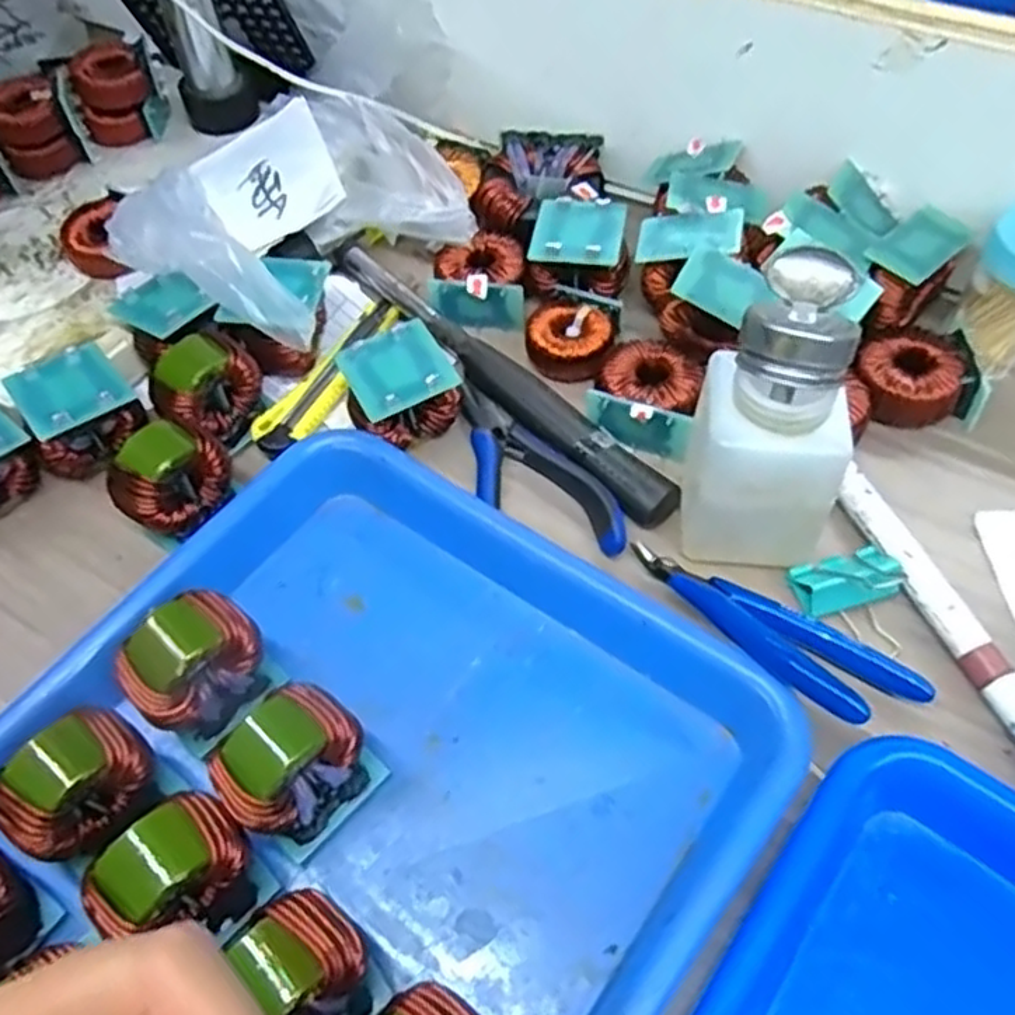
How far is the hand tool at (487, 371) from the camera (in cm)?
42.7
